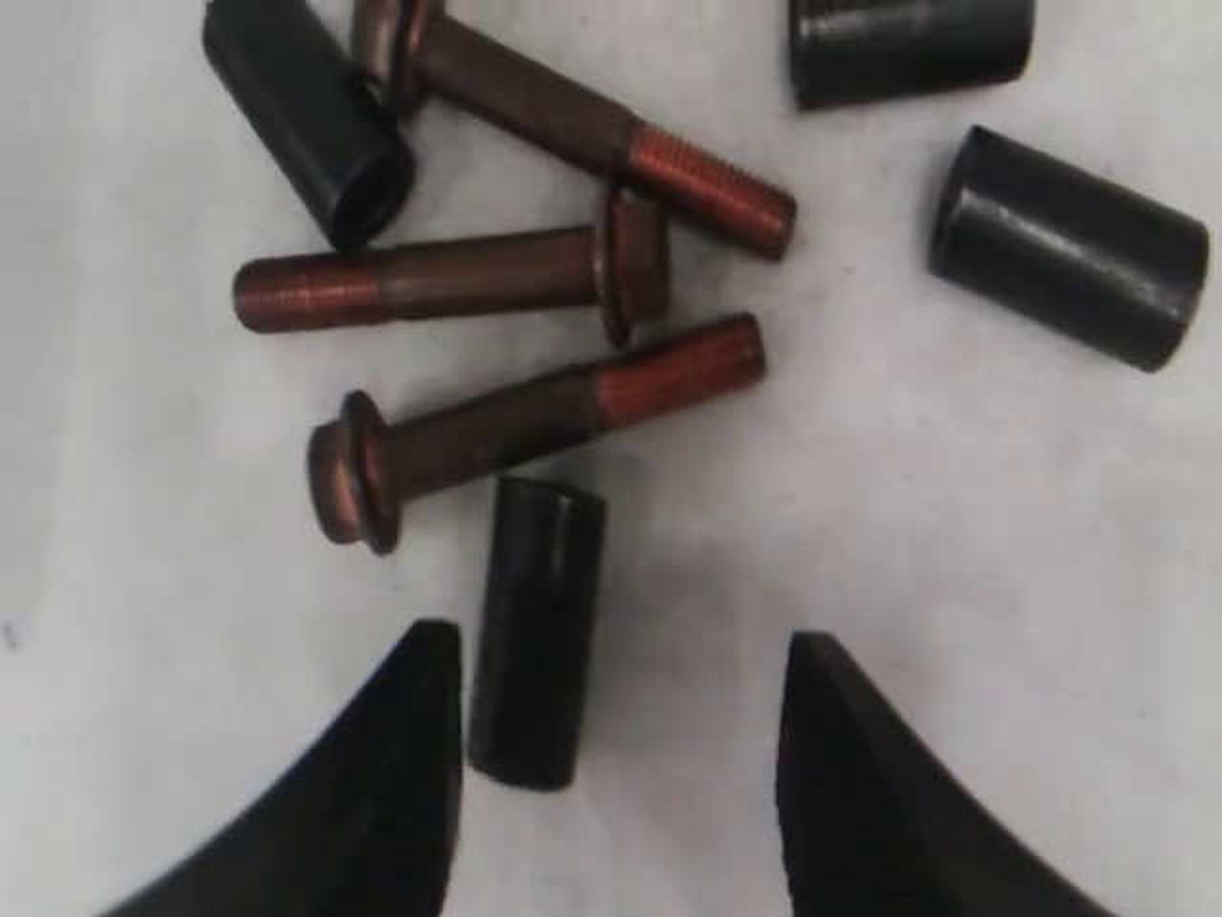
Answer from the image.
[request] need width of the black sleeve
[reply] 1.7 centimetres
[request] Could you tell me how long the black sleeve is in the real world?
[1] 2.2 centimetres
[2] 4.5 centimetres
[reply] [2]
[request] In this picture, how far from the camera is the black sleeve?
[1] 50.6 centimetres
[2] 21.3 centimetres
[3] 13.9 centimetres
[4] 32.9 centimetres
[reply] [3]
